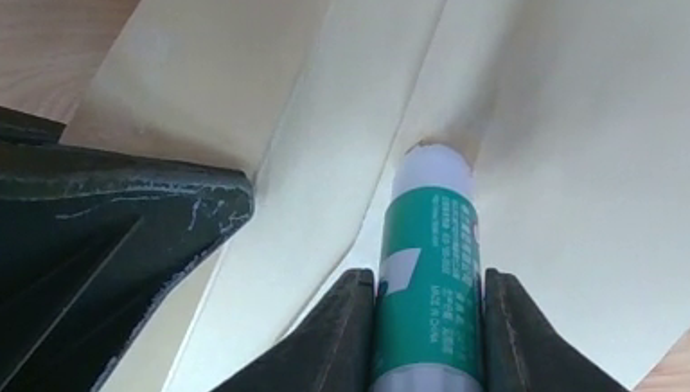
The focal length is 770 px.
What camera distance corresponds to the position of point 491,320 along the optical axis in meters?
0.116

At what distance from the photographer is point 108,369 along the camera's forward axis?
158 mm

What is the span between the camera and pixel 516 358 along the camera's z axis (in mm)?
98

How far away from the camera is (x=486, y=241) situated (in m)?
0.181

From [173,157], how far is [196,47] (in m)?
0.025

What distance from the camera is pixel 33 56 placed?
18.7 cm

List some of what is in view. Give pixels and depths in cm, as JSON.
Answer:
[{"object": "glue stick", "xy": [426, 261], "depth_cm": 13.5}, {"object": "envelope", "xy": [676, 81], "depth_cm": 15.2}]

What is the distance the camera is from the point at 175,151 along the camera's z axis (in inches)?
6.92

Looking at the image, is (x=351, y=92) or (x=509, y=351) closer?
(x=509, y=351)

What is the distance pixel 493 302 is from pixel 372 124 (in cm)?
6.3

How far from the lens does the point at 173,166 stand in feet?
0.522

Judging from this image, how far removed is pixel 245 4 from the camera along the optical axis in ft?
0.547

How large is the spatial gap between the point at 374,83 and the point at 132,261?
62mm

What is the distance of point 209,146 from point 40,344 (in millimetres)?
58

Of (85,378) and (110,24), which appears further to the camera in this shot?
(110,24)

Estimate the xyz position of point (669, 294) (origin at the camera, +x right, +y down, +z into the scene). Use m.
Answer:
(0.078, 0.023, 0.177)

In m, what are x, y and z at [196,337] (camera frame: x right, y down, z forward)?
(-0.041, 0.039, 0.220)

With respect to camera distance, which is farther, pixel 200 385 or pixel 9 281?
pixel 200 385
